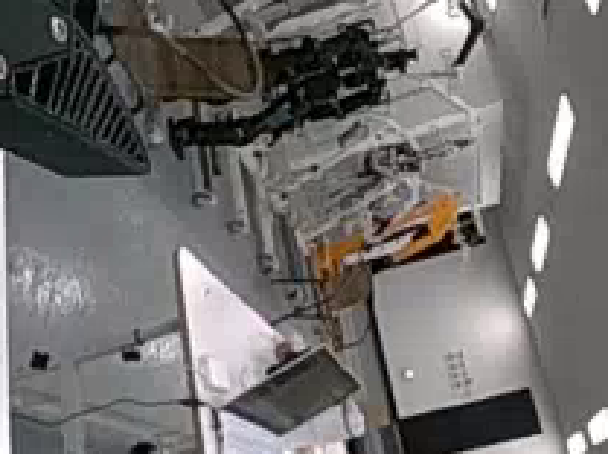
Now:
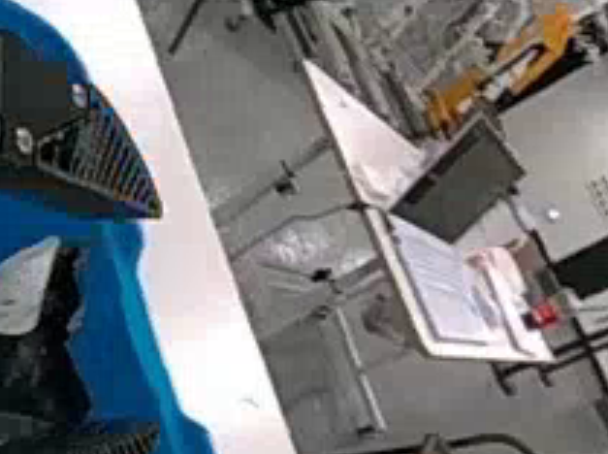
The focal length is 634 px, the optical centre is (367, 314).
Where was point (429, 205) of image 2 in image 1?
[264, 403]
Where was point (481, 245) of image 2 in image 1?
[312, 437]
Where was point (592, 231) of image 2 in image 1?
[441, 398]
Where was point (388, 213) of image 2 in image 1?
[220, 411]
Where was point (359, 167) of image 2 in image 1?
[204, 359]
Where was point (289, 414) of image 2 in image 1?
out of view
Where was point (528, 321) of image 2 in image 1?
out of view
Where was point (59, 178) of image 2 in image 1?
moved
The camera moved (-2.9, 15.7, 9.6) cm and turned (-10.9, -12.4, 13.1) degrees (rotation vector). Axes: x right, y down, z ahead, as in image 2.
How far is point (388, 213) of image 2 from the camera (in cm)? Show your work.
In image 1: (220, 411)
Lens distortion: small
With the camera's turn undone = (220, 411) rotated by (10.9, 12.4, -13.1) degrees = (371, 304)
Disparity in y = 304 - 213 = 91 px
Pixels from centre = 304 - 314 = -10 px
Depth = (focal length * move down - pixels from centre * move ahead) / disparity = (634 * 15.7 - (-10) * 9.6) / 91 = (9953.8 - (-96)) / 91 = 10049.8 / 91 = 110.4 cm
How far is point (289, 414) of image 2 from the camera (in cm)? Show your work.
In image 1: out of view, so can't triangulate
Estimated depth ~ 191.8 cm
